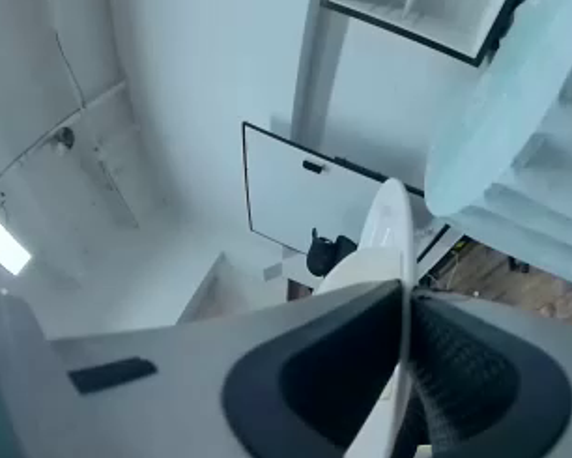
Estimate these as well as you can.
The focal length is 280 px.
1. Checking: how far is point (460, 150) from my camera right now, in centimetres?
53.6 cm
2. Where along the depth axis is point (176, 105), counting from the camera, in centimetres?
202.1 cm
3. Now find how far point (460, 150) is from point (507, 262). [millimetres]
1132 mm
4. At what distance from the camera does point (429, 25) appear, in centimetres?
52.5 cm
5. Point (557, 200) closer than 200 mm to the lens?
nope
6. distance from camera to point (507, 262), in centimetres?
125.5 cm
